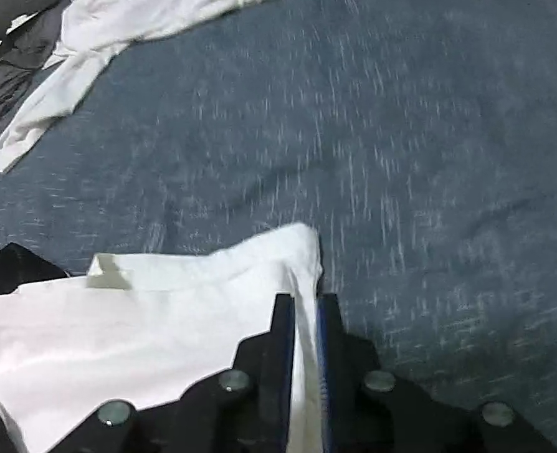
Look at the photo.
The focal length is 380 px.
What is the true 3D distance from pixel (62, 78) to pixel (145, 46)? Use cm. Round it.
10 cm.
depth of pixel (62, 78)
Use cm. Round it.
36 cm.
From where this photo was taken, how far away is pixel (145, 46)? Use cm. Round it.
38 cm.
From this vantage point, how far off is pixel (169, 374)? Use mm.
154 mm.
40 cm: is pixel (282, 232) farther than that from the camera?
No.
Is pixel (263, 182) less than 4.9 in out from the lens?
No.
